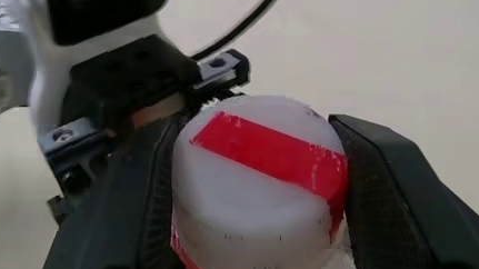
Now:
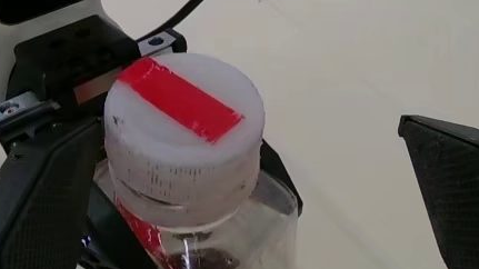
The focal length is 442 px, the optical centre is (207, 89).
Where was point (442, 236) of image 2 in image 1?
on the gripper
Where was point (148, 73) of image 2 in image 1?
moved
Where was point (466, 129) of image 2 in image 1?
on the gripper
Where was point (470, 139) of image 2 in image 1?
on the gripper
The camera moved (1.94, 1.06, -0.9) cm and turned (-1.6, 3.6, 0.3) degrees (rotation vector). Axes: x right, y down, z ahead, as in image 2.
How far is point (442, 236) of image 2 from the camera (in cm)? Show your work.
Same point in image 1: it moves with the camera, so can't triangulate
Estimated depth: about 8.5 cm
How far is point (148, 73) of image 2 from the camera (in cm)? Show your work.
Same point in image 1: it moved, so can't triangulate
Estimated depth: about 11.5 cm
